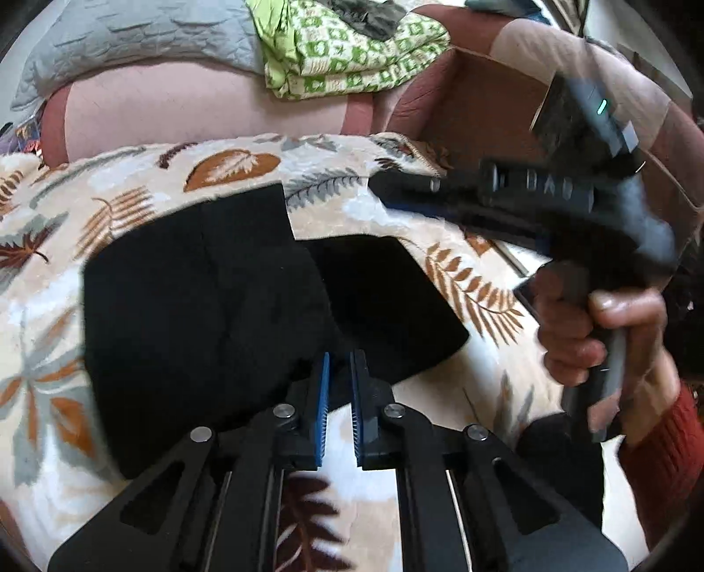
[request] please estimate depth for the surface at (501, 431)
A. 8.3 centimeters B. 17.7 centimeters
[reply] B. 17.7 centimeters
[request] please estimate depth for the pink bolster at pixel (175, 105)
A. 202.7 centimeters B. 113.6 centimeters C. 35.7 centimeters D. 63.7 centimeters
[reply] C. 35.7 centimeters
[request] please estimate depth for the black pants at pixel (198, 299)
A. 15.0 centimeters B. 56.3 centimeters C. 29.1 centimeters
[reply] A. 15.0 centimeters
[request] please estimate depth for the leaf-print blanket at pixel (247, 162)
A. 23.2 centimeters B. 35.9 centimeters
[reply] B. 35.9 centimeters
[request] please estimate depth for the surface at (472, 420)
A. 5.3 centimeters B. 17.8 centimeters C. 9.7 centimeters
[reply] B. 17.8 centimeters
